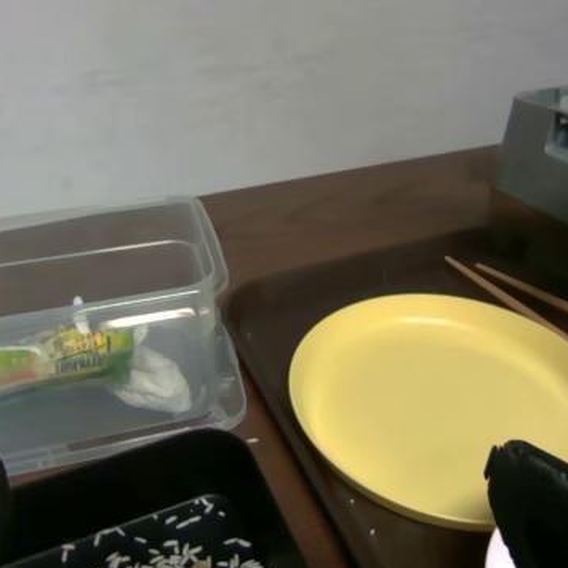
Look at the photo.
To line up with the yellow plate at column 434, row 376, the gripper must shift right.
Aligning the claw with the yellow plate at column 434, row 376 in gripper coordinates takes 124 mm right and 128 mm down.
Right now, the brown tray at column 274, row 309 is 318 mm from the gripper tips.
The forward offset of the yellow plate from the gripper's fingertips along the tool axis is 208 mm.
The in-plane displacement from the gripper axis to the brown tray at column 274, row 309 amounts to 24 mm right and 124 mm down.
